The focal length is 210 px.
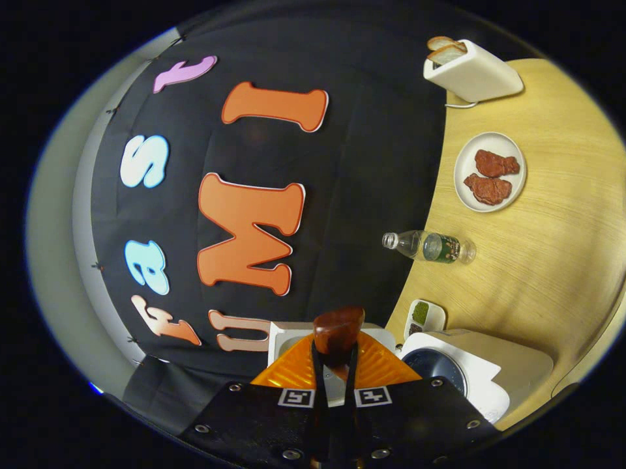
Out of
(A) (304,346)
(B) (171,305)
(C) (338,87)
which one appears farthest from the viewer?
(B) (171,305)

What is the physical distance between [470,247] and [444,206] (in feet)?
0.65

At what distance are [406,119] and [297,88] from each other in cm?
34.2

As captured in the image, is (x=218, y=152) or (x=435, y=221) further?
(x=435, y=221)

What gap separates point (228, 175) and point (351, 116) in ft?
1.25

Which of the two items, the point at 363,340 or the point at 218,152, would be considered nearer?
the point at 363,340

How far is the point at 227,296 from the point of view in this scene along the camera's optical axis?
0.61 metres

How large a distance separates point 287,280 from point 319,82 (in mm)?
678

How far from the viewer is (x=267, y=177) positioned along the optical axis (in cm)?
51.9

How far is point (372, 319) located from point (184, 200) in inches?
30.98

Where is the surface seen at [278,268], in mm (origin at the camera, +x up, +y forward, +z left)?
(-110, 592, 102)

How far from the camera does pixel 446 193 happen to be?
0.50 meters

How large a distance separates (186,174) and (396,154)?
605 millimetres

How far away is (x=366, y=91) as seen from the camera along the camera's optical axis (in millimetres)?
462

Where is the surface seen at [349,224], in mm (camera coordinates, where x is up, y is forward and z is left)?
(32, 578, -103)

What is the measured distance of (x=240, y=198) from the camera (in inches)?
20.57

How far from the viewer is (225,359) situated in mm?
718

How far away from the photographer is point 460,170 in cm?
40.7

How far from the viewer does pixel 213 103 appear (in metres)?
0.44

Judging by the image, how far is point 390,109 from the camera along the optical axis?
1.586ft

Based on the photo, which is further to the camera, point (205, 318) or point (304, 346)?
point (205, 318)

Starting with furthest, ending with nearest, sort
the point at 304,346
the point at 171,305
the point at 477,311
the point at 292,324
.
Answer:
the point at 171,305
the point at 477,311
the point at 292,324
the point at 304,346

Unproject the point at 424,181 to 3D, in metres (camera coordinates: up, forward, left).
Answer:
(0.190, 0.557, -0.341)
